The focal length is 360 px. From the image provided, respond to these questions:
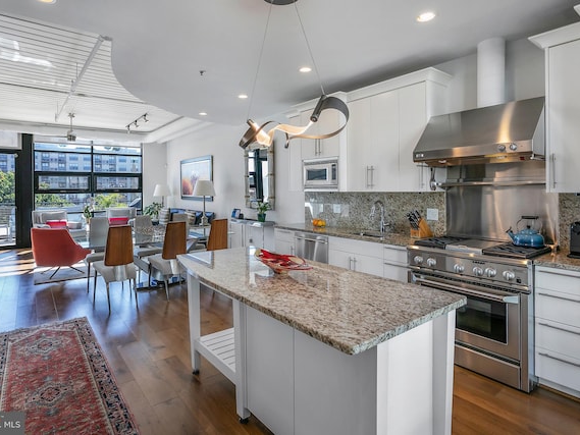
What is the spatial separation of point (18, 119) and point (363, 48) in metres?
8.21

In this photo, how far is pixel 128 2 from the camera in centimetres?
236

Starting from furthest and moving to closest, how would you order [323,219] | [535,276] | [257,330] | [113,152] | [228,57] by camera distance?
1. [113,152]
2. [323,219]
3. [228,57]
4. [535,276]
5. [257,330]

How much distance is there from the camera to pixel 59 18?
2557mm

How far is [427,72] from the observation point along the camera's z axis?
3.32 metres

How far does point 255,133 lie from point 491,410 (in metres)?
2.36

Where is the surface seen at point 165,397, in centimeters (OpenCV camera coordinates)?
(-85, 123, 243)

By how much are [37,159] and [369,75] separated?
8.76 meters

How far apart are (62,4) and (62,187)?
812 cm

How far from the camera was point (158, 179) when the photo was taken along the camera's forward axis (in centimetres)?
1058

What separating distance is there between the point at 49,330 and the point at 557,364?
434 centimetres

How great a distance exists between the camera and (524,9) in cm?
255

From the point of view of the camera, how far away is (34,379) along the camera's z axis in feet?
8.61

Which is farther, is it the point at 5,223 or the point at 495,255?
the point at 5,223

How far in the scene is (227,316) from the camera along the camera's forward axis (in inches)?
156

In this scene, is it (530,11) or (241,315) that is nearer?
(241,315)

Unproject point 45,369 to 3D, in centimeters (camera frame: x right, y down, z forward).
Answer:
(-192, 119, 277)

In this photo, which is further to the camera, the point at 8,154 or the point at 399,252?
the point at 8,154

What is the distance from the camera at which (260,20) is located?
2.62m

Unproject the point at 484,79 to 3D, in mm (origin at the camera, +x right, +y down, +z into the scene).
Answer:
(1660, -1175, 3117)

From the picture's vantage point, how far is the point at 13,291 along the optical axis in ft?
15.9

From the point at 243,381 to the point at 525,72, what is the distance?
10.8 feet

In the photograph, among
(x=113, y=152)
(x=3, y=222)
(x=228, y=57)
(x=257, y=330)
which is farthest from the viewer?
(x=113, y=152)
